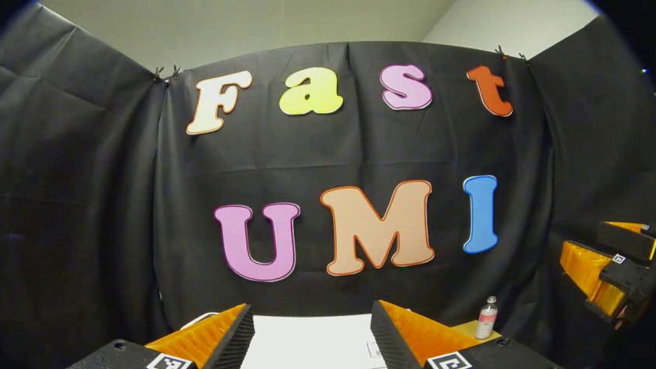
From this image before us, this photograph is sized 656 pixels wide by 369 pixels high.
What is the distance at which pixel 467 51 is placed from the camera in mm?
874

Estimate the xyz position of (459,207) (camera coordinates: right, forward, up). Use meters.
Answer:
(0.469, 0.784, -0.085)

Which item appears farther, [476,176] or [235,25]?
[235,25]

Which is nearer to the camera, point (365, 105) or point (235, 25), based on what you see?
point (365, 105)

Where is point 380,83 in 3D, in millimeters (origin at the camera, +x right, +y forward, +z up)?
(206, 860, 441)

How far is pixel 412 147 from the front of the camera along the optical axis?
2.665 ft

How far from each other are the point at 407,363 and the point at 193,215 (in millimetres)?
921

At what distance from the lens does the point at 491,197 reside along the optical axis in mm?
780

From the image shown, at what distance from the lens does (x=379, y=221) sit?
2.536ft

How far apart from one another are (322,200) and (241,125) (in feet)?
1.47

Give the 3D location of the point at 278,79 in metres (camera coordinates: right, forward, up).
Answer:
(-0.192, 0.910, 0.490)

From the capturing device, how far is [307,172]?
2.710ft

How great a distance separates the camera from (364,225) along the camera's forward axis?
0.77 metres

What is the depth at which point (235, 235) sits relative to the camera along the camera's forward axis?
79.8cm

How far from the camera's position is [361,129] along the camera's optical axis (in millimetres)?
834

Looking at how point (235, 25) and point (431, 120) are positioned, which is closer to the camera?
point (431, 120)

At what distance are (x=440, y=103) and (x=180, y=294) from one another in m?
1.34

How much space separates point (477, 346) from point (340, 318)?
0.57m

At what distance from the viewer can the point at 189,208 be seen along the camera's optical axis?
82.2 cm

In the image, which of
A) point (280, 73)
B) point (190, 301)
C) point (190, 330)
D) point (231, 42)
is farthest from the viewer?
point (231, 42)

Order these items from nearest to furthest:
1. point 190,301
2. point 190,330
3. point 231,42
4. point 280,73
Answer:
point 190,330 → point 190,301 → point 280,73 → point 231,42

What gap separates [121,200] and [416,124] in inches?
45.21

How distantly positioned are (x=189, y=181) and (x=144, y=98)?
515mm
